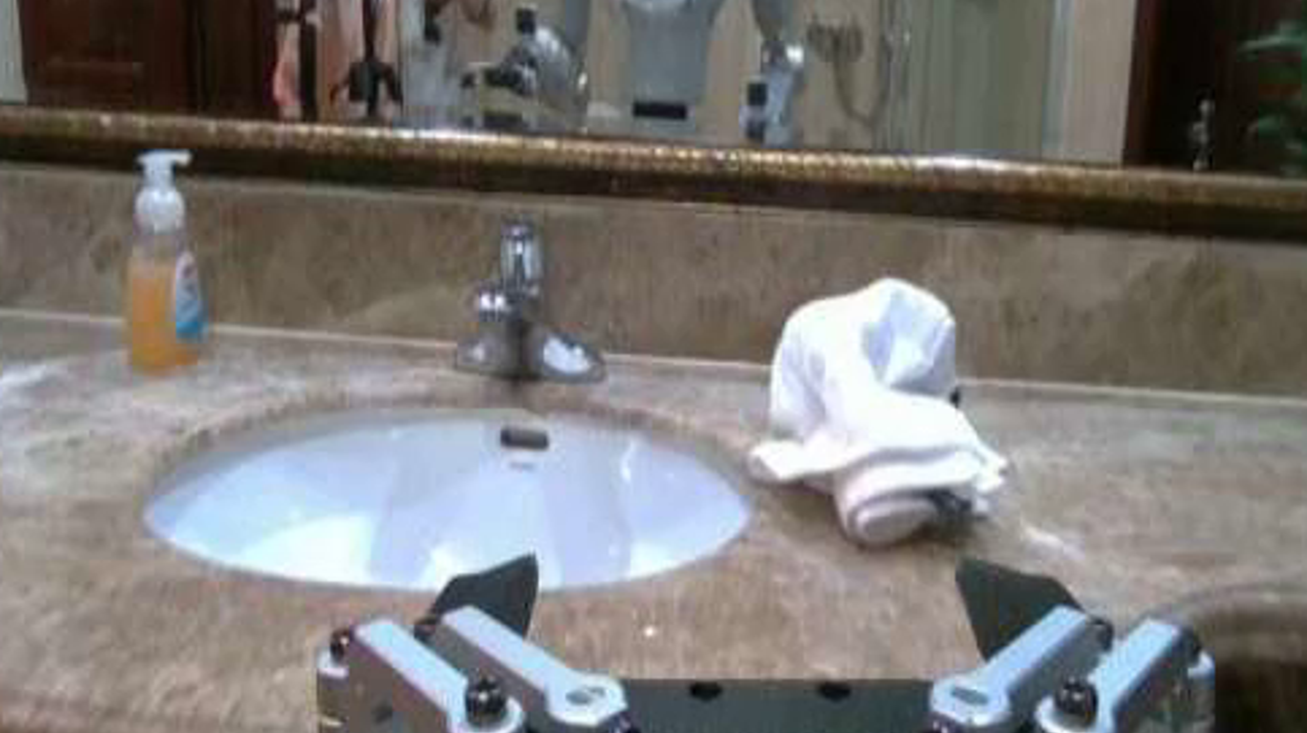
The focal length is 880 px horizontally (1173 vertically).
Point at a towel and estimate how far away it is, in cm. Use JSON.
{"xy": [872, 415], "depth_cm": 61.8}
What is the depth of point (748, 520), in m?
0.627
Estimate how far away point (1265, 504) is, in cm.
68.3
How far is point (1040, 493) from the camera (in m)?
0.676
